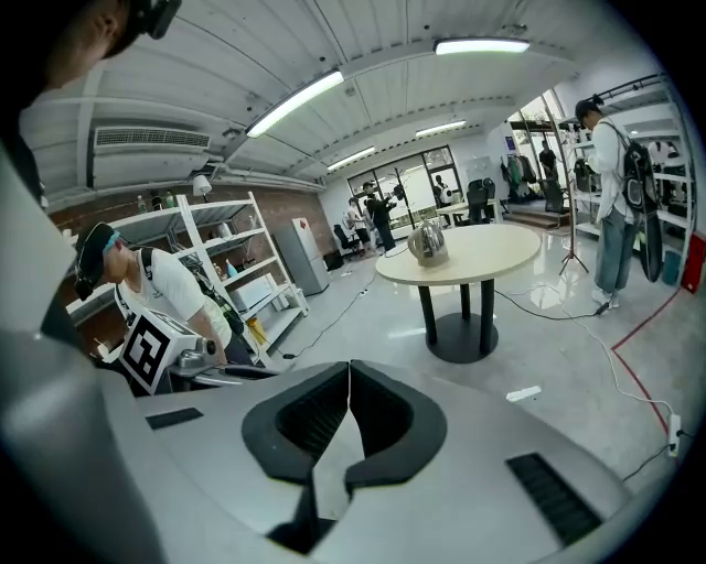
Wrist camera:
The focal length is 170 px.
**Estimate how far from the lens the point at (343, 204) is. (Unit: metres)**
about 5.43 m

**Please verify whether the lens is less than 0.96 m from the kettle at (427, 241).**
yes

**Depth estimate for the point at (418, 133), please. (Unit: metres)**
about 2.91 m

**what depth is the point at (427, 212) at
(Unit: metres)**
about 5.24 m

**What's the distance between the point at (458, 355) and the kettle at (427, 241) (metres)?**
about 0.89 m

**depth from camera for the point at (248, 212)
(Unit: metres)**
about 2.73 m

